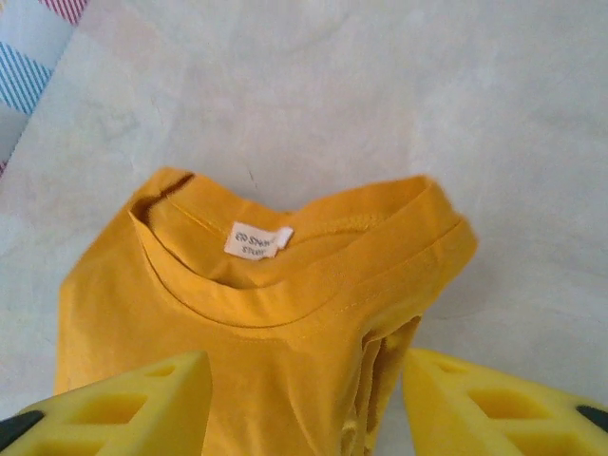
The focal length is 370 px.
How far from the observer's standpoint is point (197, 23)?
38.6 centimetres

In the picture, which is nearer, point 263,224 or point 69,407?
point 69,407

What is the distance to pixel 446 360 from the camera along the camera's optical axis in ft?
0.270

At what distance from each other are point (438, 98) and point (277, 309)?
0.152 m

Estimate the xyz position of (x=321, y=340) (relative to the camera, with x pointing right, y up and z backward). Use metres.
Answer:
(0.008, -0.041, -0.136)

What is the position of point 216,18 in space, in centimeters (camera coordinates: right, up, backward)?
(-8.3, 20.9, -36.7)

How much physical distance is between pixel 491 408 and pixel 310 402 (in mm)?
73

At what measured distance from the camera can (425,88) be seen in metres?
0.219

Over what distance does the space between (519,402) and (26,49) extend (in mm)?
792

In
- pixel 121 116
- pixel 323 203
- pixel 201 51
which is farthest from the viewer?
pixel 121 116

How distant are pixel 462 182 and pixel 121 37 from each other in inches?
19.09

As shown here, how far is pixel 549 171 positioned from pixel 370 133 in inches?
3.87

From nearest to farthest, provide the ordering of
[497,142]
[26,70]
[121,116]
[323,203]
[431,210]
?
1. [431,210]
2. [323,203]
3. [497,142]
4. [121,116]
5. [26,70]

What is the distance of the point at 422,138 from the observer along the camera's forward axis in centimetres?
21.1

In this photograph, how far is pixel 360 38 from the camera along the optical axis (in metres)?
0.257

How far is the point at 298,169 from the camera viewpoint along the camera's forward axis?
25.3 centimetres

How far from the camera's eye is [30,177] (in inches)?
20.13

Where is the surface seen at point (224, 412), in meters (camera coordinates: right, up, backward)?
(-0.030, -0.073, -0.147)

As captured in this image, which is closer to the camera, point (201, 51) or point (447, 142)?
point (447, 142)

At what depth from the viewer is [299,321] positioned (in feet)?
0.469

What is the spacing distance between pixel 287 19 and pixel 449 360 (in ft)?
1.004

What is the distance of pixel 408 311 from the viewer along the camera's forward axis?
13.7 centimetres

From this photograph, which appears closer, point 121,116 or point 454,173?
point 454,173
